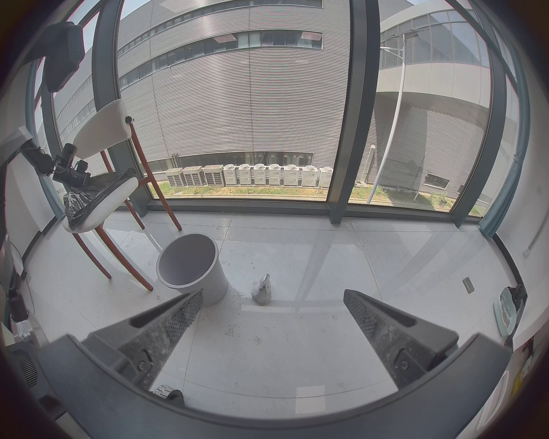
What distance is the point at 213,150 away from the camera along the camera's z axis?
31.86 inches

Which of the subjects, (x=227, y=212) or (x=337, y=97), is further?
(x=227, y=212)

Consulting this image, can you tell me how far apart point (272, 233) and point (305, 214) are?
0.894 ft

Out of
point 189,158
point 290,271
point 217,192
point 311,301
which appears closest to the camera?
point 311,301

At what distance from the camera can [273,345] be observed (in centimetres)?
44.0

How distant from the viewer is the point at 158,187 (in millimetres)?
673

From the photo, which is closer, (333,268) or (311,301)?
(311,301)

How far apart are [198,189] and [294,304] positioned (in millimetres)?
943

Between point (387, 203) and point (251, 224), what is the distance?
40.56 inches

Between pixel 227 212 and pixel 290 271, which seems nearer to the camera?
pixel 290 271

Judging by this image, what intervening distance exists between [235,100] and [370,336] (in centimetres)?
92.4

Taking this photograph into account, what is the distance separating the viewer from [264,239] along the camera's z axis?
824 mm

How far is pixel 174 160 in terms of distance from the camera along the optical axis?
2.770ft

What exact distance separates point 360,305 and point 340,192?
806 millimetres

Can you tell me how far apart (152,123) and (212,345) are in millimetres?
1236

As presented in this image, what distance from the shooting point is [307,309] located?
1.779 ft

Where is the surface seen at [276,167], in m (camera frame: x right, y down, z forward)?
(0.014, -0.315, 0.872)

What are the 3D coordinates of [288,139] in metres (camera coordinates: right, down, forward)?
(0.081, -0.445, 0.763)

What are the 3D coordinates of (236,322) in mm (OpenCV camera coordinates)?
(-146, 400, 500)

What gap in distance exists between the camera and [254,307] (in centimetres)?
55.0

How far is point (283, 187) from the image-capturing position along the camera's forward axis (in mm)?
954

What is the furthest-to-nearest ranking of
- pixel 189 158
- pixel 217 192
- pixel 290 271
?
pixel 217 192
pixel 189 158
pixel 290 271

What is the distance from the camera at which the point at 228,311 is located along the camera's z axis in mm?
532
